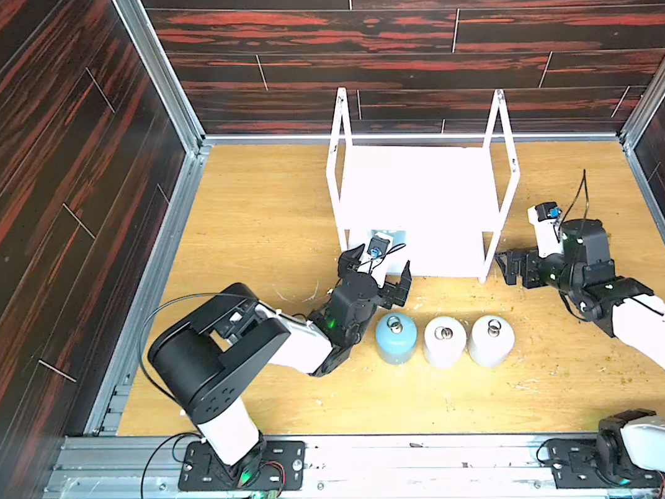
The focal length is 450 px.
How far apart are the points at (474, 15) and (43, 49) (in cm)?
78.5
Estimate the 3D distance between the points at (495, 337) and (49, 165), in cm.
80.5
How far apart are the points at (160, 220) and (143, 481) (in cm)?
58.4
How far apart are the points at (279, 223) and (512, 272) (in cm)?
55.9
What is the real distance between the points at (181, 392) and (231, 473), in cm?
26.7
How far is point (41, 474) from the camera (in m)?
0.73
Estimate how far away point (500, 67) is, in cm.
108.2
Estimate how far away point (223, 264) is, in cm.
99.2
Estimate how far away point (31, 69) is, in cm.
70.6
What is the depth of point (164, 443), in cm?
70.2
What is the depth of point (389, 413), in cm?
81.2
